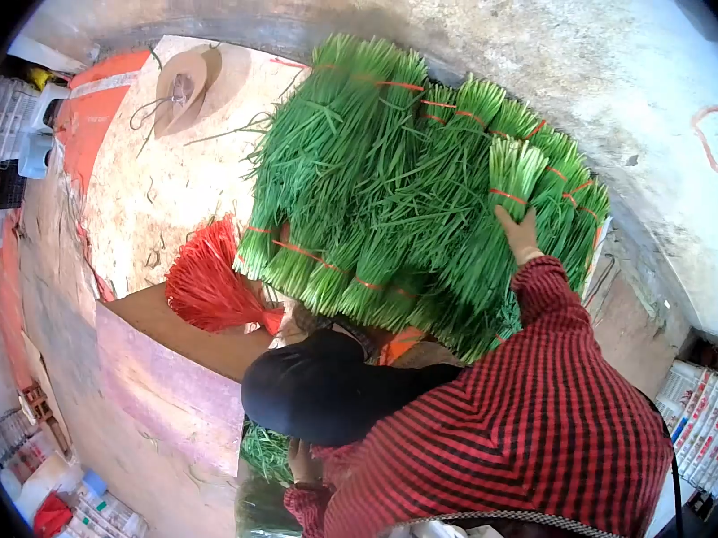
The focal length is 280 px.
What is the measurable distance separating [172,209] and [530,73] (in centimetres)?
102.3

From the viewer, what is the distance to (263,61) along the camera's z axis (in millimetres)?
619

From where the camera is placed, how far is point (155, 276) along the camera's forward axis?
0.727 metres

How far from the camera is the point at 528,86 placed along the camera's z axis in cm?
43.3

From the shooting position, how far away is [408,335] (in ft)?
2.664

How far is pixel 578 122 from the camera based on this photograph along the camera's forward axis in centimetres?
42.8

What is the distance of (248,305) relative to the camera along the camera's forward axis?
2.278 ft

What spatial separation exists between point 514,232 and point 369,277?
0.338 meters

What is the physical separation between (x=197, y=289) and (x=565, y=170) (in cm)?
100.3

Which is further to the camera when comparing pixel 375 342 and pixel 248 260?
pixel 375 342

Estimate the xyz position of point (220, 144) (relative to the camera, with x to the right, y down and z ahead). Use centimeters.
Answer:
(-40.7, -36.2, 67.0)

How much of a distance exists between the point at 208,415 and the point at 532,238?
761 millimetres

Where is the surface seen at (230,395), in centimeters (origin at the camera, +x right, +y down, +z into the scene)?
(-24.7, 23.9, 44.3)

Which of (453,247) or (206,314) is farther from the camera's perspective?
(206,314)

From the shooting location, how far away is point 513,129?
52.2cm

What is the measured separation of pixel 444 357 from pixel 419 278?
196 mm

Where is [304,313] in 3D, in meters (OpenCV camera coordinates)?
(-0.143, 0.116, 0.704)

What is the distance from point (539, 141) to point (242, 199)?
785 millimetres

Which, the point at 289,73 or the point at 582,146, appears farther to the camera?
the point at 289,73

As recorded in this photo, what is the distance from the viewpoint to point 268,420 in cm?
32.6

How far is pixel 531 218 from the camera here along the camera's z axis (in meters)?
0.478
